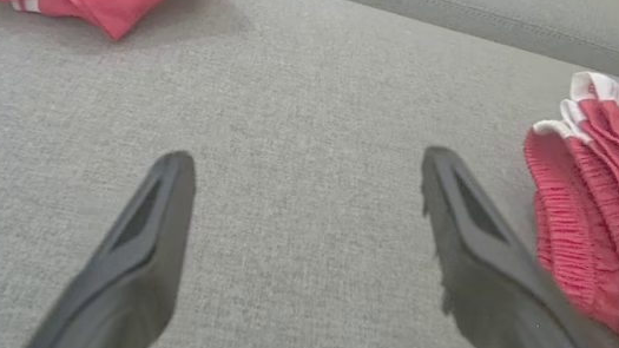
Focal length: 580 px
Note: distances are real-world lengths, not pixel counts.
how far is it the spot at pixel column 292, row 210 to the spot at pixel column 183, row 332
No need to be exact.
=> about 3 inches
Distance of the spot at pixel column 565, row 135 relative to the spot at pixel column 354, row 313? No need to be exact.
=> about 5 inches
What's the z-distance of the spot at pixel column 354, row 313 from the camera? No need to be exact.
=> about 9 inches
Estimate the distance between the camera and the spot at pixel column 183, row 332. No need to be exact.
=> about 8 inches
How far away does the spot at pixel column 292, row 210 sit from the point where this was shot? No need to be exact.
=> about 10 inches
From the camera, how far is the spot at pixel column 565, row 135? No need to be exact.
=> about 10 inches
